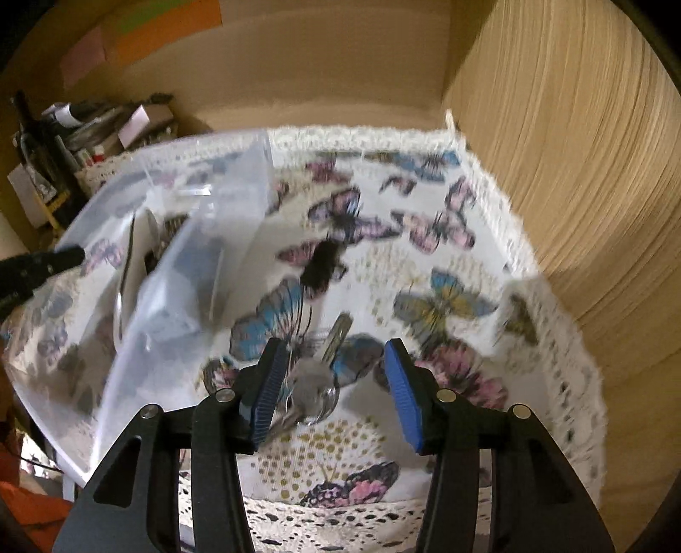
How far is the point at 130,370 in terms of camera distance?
144 millimetres

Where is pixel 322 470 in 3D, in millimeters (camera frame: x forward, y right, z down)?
(114, -6, 100)

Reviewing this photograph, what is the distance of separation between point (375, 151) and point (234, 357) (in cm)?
27.4

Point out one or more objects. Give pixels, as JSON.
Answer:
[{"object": "bin", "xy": [190, 238]}]

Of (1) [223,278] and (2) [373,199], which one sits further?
(2) [373,199]

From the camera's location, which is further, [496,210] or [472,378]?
[496,210]

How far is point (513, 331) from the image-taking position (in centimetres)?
14.3

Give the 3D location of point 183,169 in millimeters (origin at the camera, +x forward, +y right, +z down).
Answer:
(291, -203, -153)

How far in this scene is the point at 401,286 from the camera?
0.183 meters

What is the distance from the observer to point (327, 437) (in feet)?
0.411

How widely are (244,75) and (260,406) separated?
41.7 cm

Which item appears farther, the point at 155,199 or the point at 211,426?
the point at 155,199

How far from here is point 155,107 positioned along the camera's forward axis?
0.268 metres

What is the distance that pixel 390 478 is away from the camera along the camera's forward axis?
0.107m

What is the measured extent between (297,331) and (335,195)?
0.143 meters

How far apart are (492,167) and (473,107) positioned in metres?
0.085

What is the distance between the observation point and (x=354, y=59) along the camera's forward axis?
26.6 cm

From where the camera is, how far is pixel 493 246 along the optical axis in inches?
7.85
